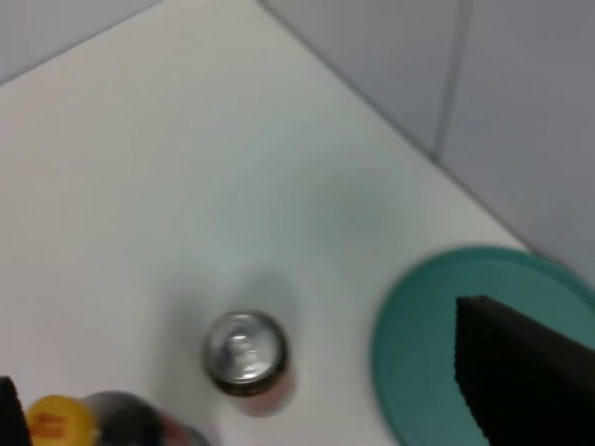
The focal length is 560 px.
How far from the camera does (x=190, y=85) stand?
59.7cm

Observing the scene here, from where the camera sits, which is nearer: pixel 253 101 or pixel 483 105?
pixel 483 105

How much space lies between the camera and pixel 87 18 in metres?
0.625

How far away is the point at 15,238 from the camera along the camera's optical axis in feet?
1.713

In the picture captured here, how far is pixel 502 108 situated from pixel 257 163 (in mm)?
231

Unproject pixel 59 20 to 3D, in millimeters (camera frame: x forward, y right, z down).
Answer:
(609, -254, -221)

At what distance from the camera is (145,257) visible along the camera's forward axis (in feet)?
1.658

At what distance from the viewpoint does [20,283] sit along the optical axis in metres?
0.500

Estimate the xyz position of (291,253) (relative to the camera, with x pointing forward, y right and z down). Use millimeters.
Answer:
(499, -4, 24)

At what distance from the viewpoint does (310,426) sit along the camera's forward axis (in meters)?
0.432

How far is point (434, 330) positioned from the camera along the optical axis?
457 mm

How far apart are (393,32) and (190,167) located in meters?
0.226

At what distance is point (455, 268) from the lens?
18.90 inches

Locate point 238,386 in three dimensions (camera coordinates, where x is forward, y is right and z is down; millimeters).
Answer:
(359, -37, 102)

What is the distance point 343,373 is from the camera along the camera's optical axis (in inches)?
17.65

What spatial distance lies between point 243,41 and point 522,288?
0.385 meters

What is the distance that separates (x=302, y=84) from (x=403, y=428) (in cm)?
35.1

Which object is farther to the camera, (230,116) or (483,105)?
(230,116)

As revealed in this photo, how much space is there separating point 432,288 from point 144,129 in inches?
12.76

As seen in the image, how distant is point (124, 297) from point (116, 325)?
0.082ft
